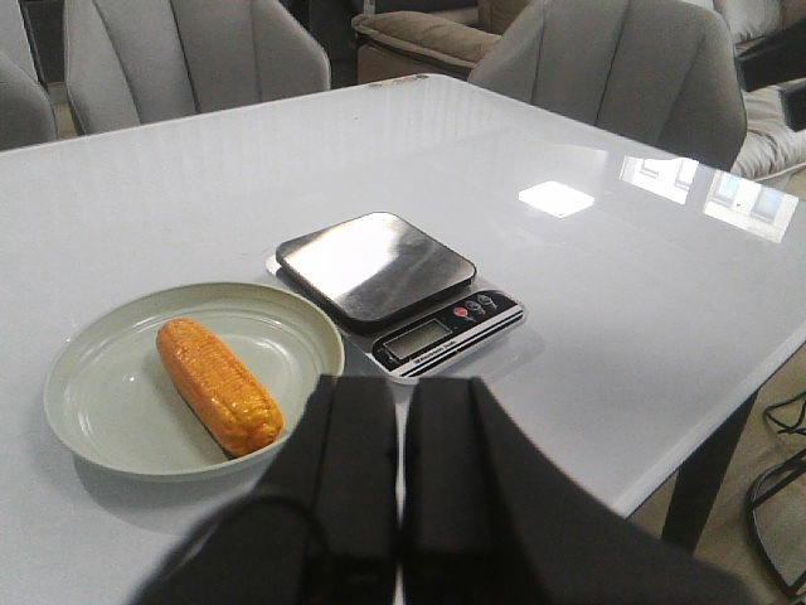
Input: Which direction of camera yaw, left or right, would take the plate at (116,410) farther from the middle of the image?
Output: Right.
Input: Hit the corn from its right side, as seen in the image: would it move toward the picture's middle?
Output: No.
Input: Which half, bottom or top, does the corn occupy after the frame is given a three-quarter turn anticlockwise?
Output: Top.
